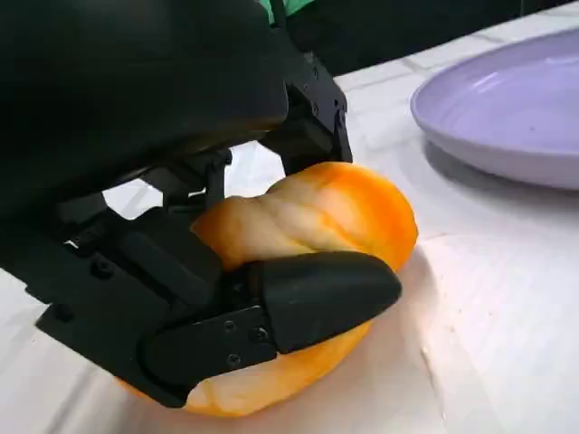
lens-to-pixel (x=49, y=355) distance: 17 cm
